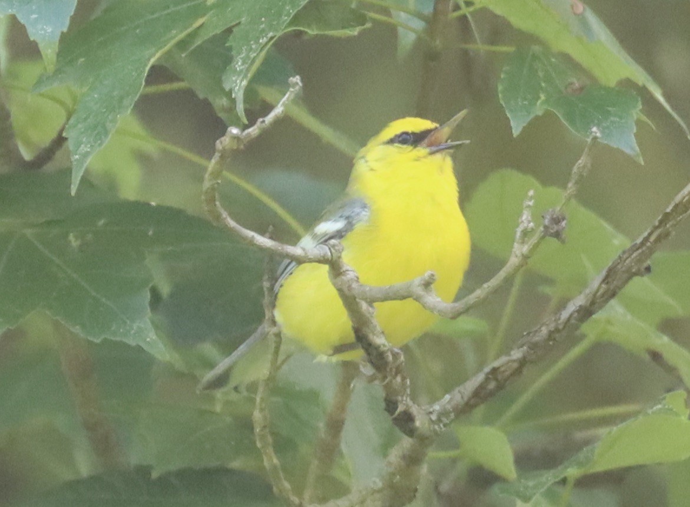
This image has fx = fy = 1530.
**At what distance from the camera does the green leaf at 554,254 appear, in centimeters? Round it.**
44 cm.

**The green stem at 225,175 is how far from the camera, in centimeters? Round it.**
44 cm.

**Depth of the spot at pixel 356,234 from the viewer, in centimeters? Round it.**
43 cm.

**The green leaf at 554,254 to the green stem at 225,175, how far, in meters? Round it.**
0.10 m.

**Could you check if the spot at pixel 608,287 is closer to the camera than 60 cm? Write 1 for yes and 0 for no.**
1

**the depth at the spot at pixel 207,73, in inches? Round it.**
16 in.

